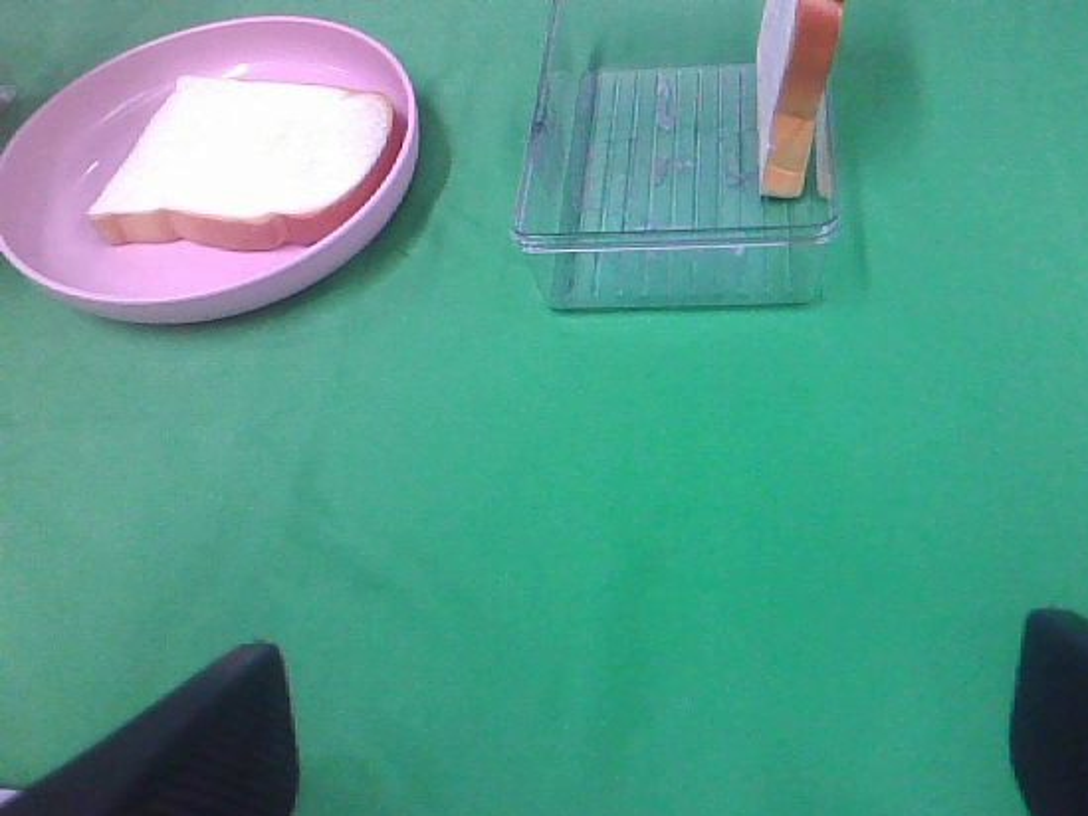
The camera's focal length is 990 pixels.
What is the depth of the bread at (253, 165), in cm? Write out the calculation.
Physical size: about 12.4 cm
Opposite edges: (126, 158), (386, 173)
Size in pixels = sqrt((386 - 126)^2 + (173 - 158)^2) = 260 px
Depth = focal length * physical size / size in pixels = 990 * 12.4 / 260 = 47.2 cm
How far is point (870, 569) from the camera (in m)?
0.349
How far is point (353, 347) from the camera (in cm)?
43.1
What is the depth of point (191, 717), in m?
0.097
